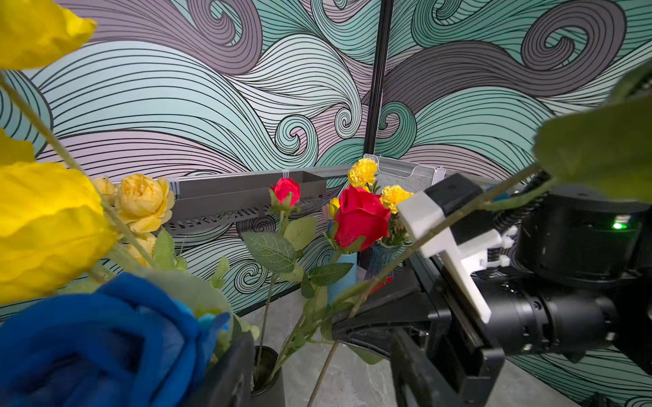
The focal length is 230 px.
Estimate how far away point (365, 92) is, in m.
0.81
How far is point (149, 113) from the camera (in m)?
0.45
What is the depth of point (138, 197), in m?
0.23
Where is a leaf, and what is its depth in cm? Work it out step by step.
Pixel: (270, 249)
Endpoints: (249, 251), (294, 253)
Size in the image = sqrt((294 - 249)^2 + (253 - 251)^2) = 45 px
Real size: about 4.4 cm
Depth = focal length * real size / size in the image = 230 * 4.4 / 45 = 22.5 cm
